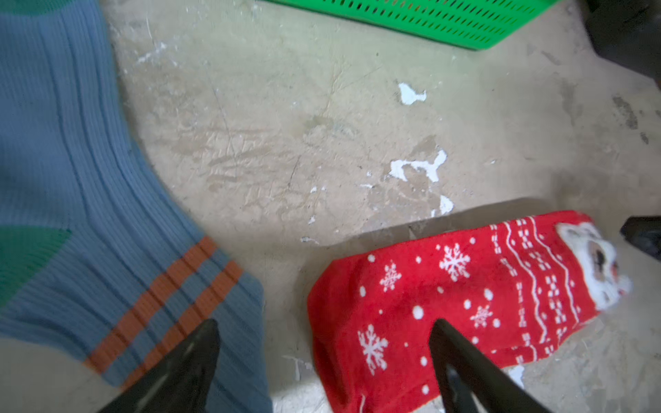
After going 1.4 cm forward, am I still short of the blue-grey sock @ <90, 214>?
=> yes
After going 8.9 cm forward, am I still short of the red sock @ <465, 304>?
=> no
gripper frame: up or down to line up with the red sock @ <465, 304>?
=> In the gripper's frame, the vertical direction toward the red sock @ <465, 304> is down.
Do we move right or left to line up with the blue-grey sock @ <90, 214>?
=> Pretty sure it's left.
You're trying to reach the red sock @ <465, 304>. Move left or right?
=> Right!
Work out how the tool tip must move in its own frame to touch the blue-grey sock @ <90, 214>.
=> It's 11.4 cm left, 3.3 cm up and 3.4 cm forward in the gripper's frame.
